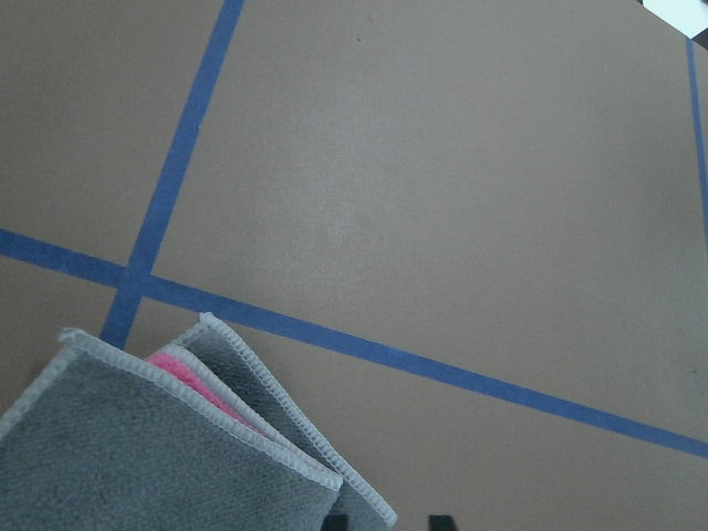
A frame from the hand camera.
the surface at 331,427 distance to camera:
23.7 cm
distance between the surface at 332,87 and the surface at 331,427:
18.7 cm
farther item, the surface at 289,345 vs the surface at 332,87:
The surface at 332,87
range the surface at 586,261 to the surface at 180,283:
26.1 cm
